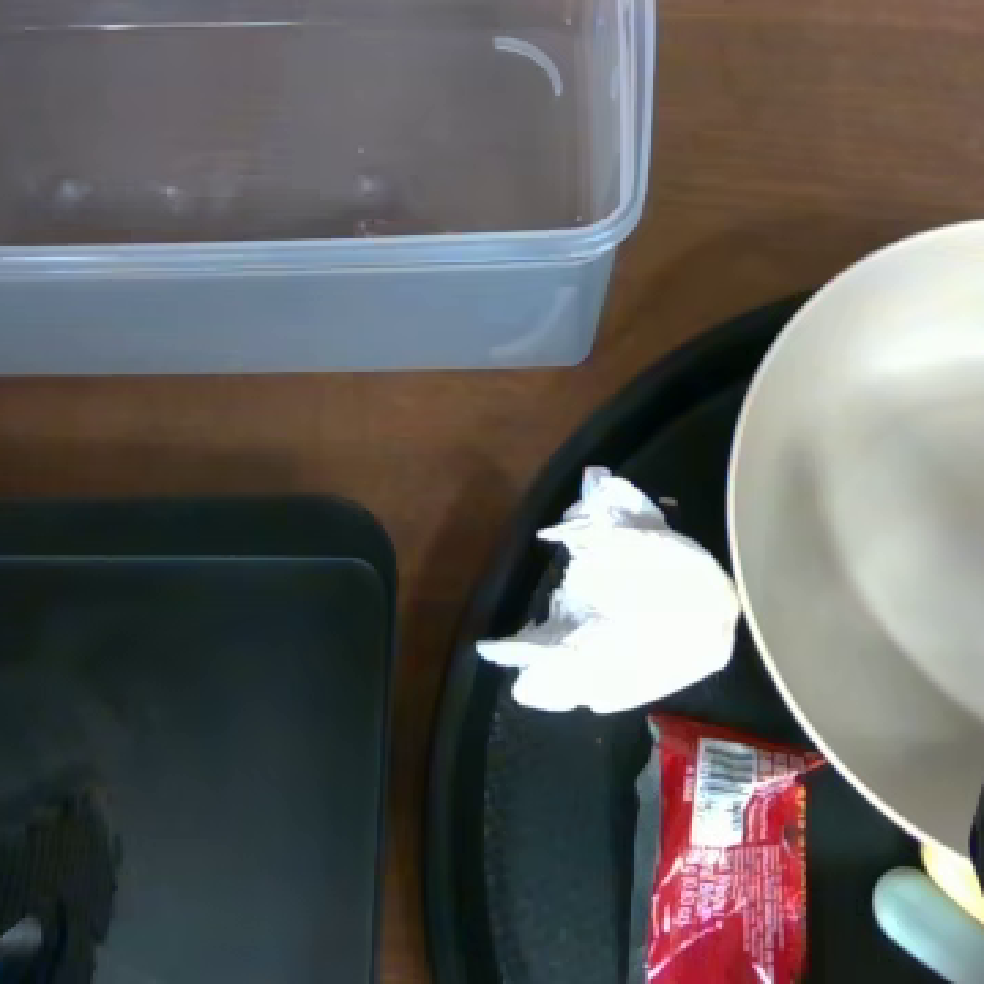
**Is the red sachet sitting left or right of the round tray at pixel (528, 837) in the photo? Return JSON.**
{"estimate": "right"}

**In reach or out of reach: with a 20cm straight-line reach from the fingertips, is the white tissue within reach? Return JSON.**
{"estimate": true}

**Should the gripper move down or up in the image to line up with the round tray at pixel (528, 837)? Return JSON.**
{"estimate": "down"}

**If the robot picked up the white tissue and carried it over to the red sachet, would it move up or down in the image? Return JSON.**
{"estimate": "down"}

